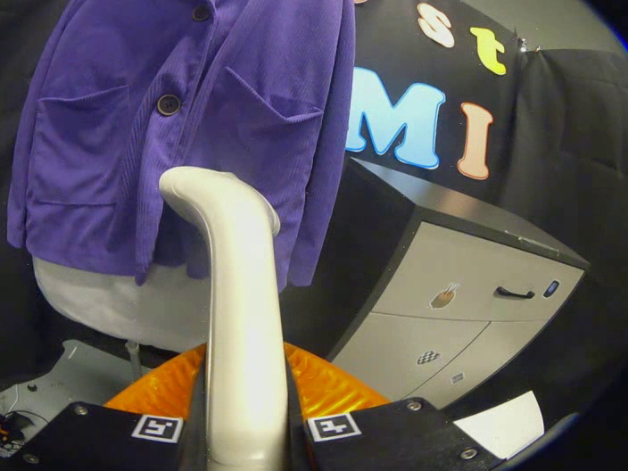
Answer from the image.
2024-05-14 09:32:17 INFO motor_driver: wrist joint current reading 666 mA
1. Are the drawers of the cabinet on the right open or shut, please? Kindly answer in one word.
Shut
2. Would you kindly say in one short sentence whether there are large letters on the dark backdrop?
Yes, there are large colourful letters on the dark backdrop.
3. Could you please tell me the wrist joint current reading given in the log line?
666 mA
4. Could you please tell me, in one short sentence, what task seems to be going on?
A hanging garment seems to be getting steamed.
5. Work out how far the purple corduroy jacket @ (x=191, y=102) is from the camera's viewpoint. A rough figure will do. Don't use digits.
Twenty-two centimetres.
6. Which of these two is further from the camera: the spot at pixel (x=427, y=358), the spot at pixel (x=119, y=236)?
The spot at pixel (x=427, y=358).
